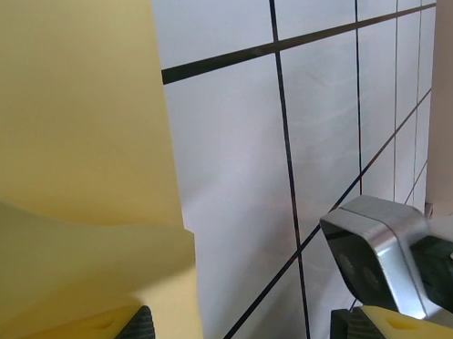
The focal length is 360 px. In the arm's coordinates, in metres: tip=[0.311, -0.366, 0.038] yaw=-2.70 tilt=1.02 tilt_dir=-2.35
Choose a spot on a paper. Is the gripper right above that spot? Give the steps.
Paper: pixel (56, 151)
Where the gripper would land: (171, 294)
Error right in the picture ≈ -0.032 m
Error up in the picture ≈ 0.045 m
Picture right, in the arm's axes = (cos(yaw), sin(yaw)) = (cos(-2.70), sin(-2.70)) = (-0.904, -0.427)
Picture up, in the arm's axes = (-sin(yaw), cos(yaw)) = (0.427, -0.904)
Move = error right · picture right + error up · picture up = -0.032 · (-0.904, -0.427) + 0.045 · (0.427, -0.904) = (0.048, -0.027) m
New position = tip + move = (0.311, -0.366) + (0.048, -0.027) = (0.359, -0.393) m
Distance to move = √(0.048² + (-0.027)²) = 0.055 m
Lined up (within 0.02 m)? 0.055 ≥ 0.02, so no
